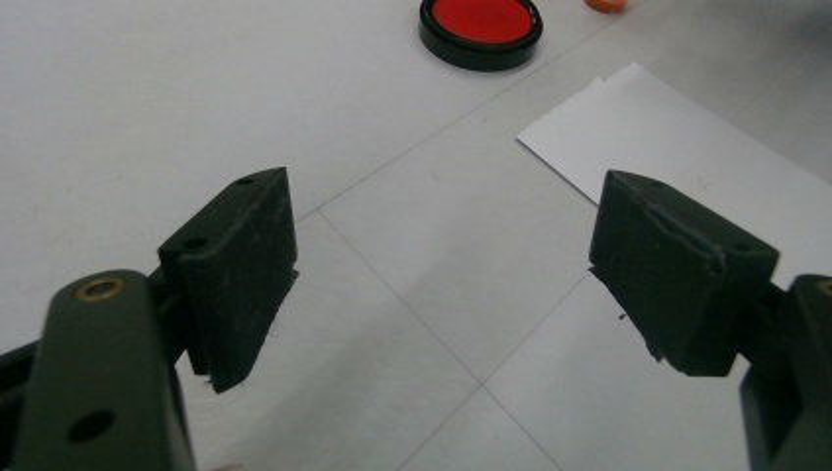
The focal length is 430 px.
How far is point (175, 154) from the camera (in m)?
0.182
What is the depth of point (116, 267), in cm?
15.2
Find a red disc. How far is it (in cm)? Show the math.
Position in the image: (489, 22)
Endpoints: (438, 22), (530, 22)
Size in pixels = 530 - 438 = 92 px
True size: about 5.2 cm
Depth = focal length * true size / size in pixels = 430 * 5.2 / 92 = 24.3 cm
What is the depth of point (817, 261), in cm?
18.1
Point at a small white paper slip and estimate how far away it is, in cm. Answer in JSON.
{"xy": [628, 126], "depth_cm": 21.5}
